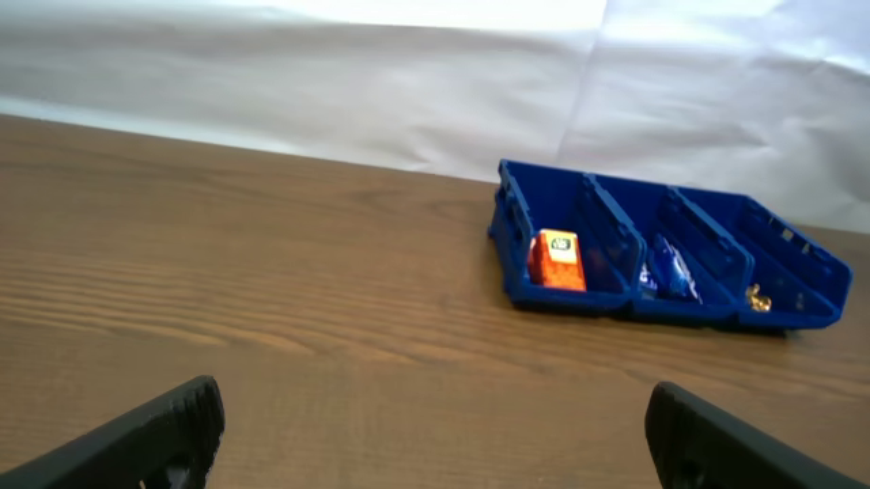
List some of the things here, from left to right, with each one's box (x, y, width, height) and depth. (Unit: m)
blue plastic bin: [489, 160, 362, 169], 0.373 m
orange box: [529, 230, 57, 61], 0.391 m
blue shiny packet: [648, 235, 53, 68], 0.416 m
gold wrapped candy: [746, 284, 26, 28], 0.438 m

